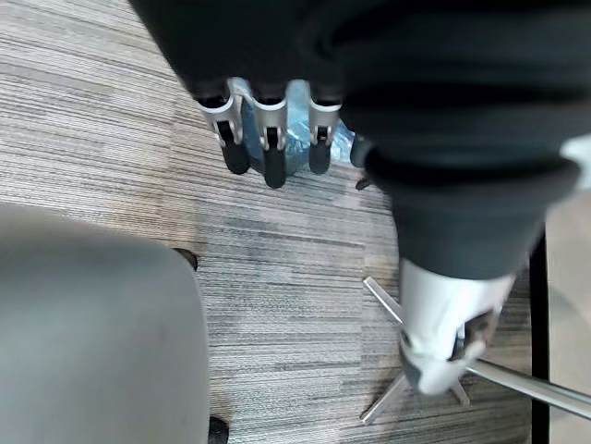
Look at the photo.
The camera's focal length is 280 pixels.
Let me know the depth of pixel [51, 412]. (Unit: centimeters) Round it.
9 cm, roughly.
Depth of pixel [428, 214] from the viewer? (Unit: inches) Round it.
2 in, roughly.
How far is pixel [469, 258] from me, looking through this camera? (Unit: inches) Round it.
Estimated at 3 in.
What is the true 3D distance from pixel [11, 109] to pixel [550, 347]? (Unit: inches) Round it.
It comes to 54 in.
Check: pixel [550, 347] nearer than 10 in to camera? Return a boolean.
false
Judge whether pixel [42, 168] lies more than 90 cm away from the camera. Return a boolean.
false
